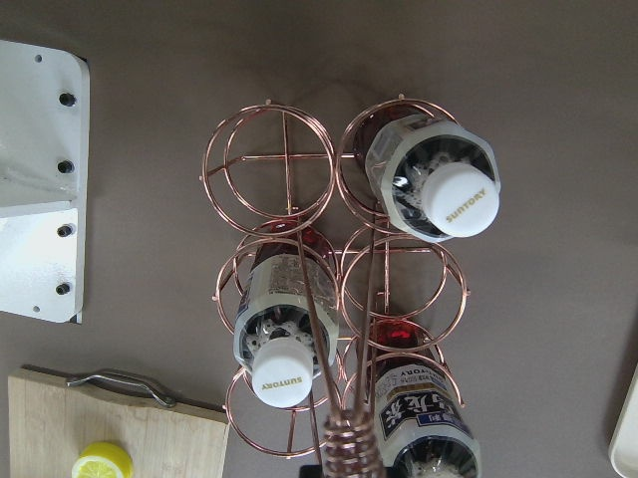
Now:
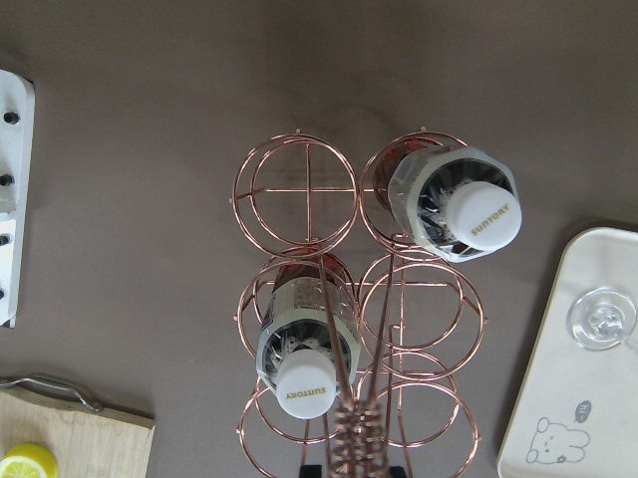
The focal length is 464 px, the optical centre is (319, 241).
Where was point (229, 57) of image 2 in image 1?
[293, 13]
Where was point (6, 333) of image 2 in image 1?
[73, 328]
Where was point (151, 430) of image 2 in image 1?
[227, 425]
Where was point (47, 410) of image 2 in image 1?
[119, 407]
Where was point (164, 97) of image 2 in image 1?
[225, 64]
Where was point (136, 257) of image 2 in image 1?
[202, 241]
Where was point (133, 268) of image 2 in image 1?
[199, 253]
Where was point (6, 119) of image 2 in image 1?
[62, 101]
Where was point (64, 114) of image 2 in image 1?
[120, 92]
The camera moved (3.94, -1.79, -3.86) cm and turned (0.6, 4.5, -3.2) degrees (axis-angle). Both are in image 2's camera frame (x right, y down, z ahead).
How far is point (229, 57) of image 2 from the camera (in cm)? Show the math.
In image 1: (293, 13)
Lens distortion: small
With the camera's turn undone = (293, 13) rotated by (-0.6, -4.5, 3.2) degrees = (269, 15)
Parallax in y = 15 - 57 = -42 px
Pixels from centre = 15 - 241 = -226 px
Depth = (focal length * move down - pixels from centre * move ahead) / parallax = (464 * (-1.79) - (-226) * (-3.86)) / (-42) = (-830.56 - 872.36) / (-42) = -1702.92 / (-42) = 40.5 cm
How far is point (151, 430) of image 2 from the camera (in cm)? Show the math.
In image 1: (227, 425)
Lens distortion: small
With the camera's turn undone = (227, 425) rotated by (-0.6, -4.5, 3.2) degrees = (177, 428)
Parallax in x = 177 - 151 = 26 px
Pixels from centre = 177 - 319 = -142 px
Depth = (focal length * move right - pixels from centre * move ahead) / parallax = (464 * 3.94 - (-142) * (-3.86)) / 26 = (1828.16 - 548.12) / 26 = 1280.04 / 26 = 49.2 cm
